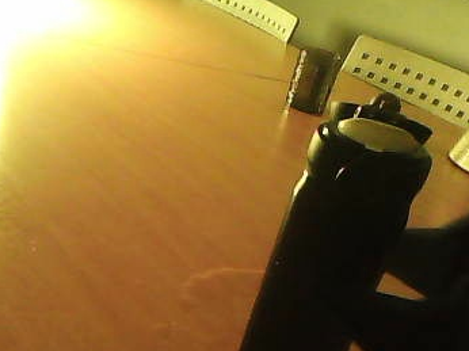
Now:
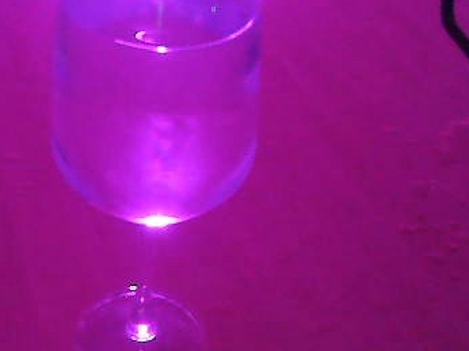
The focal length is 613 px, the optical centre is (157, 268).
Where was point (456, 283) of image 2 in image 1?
out of view
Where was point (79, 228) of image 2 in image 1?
out of view
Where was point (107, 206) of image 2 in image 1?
out of view
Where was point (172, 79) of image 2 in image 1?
out of view
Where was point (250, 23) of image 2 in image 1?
out of view
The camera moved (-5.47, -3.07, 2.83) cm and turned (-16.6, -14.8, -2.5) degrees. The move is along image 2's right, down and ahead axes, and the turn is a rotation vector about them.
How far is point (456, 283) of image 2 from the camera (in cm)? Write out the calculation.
Same point in image 1: out of view, so can't triangulate
Depth by eye ≈ 37.8 cm
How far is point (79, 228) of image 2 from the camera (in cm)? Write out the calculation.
Same point in image 1: out of view, so can't triangulate
Depth by eye ≈ 39.5 cm
